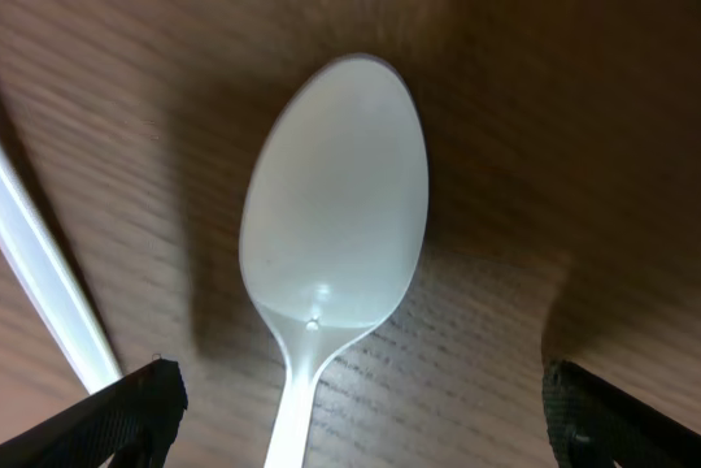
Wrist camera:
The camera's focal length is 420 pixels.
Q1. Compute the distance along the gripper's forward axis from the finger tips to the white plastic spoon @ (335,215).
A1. 1.1cm.

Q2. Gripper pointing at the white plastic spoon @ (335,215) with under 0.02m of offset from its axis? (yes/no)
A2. No.

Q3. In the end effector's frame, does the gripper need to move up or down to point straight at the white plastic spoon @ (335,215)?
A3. Up.

